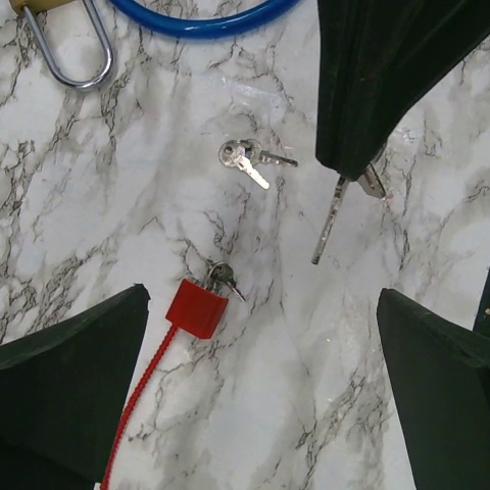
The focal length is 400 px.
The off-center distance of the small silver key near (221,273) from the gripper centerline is 3.6 cm left.
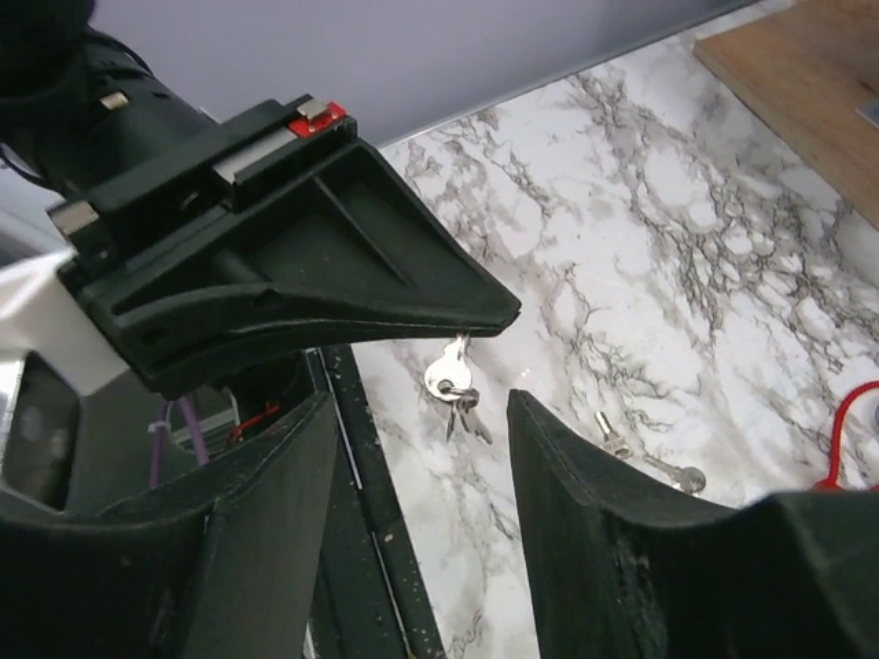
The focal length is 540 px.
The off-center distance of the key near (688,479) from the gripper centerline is 18.5 cm right.
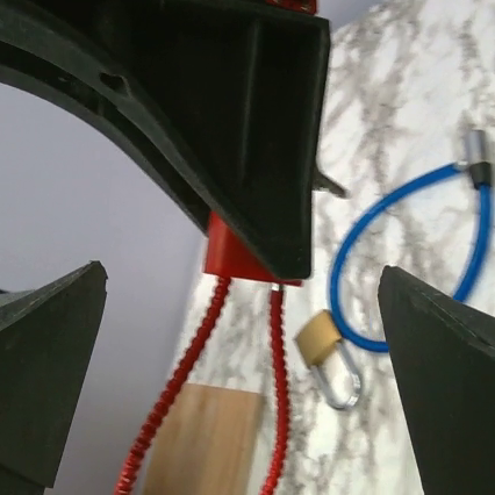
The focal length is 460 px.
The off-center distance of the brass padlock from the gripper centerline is 7.2 cm right.
